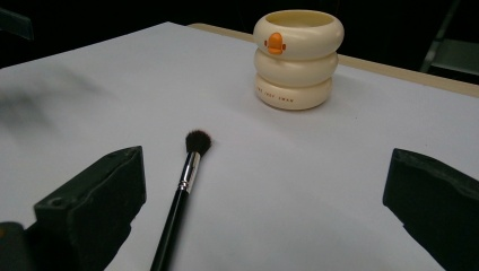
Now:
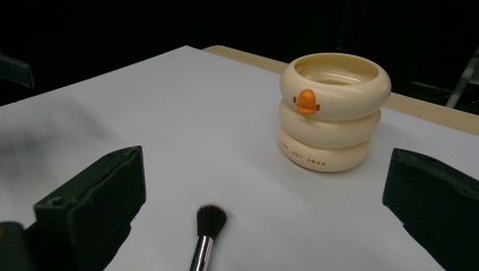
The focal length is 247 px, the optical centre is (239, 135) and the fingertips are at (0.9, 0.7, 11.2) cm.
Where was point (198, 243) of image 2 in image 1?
[188, 157]
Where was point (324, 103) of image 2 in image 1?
[289, 43]
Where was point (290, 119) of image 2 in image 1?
[263, 63]
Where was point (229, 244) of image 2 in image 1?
[215, 162]
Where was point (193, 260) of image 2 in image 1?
[184, 169]
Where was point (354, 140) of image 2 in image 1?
[316, 78]
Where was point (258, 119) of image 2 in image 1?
[237, 76]
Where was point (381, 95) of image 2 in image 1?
[336, 38]
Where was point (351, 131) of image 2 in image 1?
[314, 69]
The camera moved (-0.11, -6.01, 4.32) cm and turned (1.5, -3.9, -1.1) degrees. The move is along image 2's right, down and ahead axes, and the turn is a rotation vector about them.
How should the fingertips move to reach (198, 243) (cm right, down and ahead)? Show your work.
Match in image 1: (188, 157)
Lens distortion: small
Without the rotation = (188, 157) rotated by (-1.5, 3.9, 1.1) degrees = (205, 162)
Disparity in y = 162 - 243 = -81 px
Pixels from centre = 162 - 135 = 27 px
Depth = (focal length * move down - pixels from centre * move ahead) / disparity = (247 * (-6.01) - 27 * 4.32) / (-81) = (-1484.47 - 116.64) / (-81) = -1601.11 / (-81) = 19.8 cm
Right of the camera = (x - centre x) * depth / focal length = (198 - 239) * 19.8 / 247 = -3.3 cm
Down from the camera = (y - centre y) * depth / focal length = (243 - 135) * 19.8 / 247 = 8.7 cm
From the fingertips = (right, down, depth) - fingertips = (-3.3, 8.7, 19.8) - (0.9, 0.7, 11.2) = (-4.2, 8.0, 8.6) cm
If I closed now, would that point be between the fingertips? no
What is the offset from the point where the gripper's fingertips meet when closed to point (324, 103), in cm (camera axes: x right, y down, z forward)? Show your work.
Match in image 1: (289, 43)
Lens distortion: small
Without the rotation = (289, 43) rotated by (-1.5, 3.9, 1.1) degrees = (308, 50)
Disparity in y = 50 - 103 = -53 px
Pixels from centre = 50 - 135 = -85 px
Depth = (focal length * move down - pixels from centre * move ahead) / disparity = (247 * (-6.01) - (-85) * 4.32) / (-53) = (-1484.47 - (-367.2)) / (-53) = -1117.27 / (-53) = 21.1 cm
Right of the camera = (x - centre x) * depth / focal length = (324 - 239) * 21.1 / 247 = 7.3 cm
Down from the camera = (y - centre y) * depth / focal length = (103 - 135) * 21.1 / 247 = -2.7 cm
From the fingertips = (right, down, depth) - fingertips = (7.3, -2.7, 21.1) - (0.9, 0.7, 11.2) = (6.4, -3.4, 9.9) cm
If I closed now, would that point be between the fingertips? no
